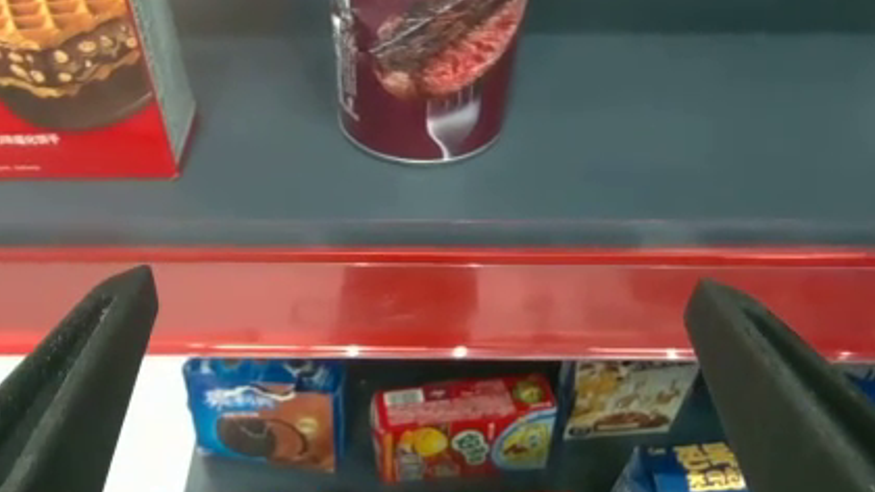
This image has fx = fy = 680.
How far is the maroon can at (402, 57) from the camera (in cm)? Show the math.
Physical size ≈ 6.1 cm
Edges: (336, 57), (513, 57)
Apparent size = 513 - 336 = 177 px
Depth = focal length · physical size / apparent size = 680 · 6.1 / 177 = 23.4 cm
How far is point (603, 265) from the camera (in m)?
0.229
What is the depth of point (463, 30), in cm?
21.8
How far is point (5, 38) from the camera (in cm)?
21.5
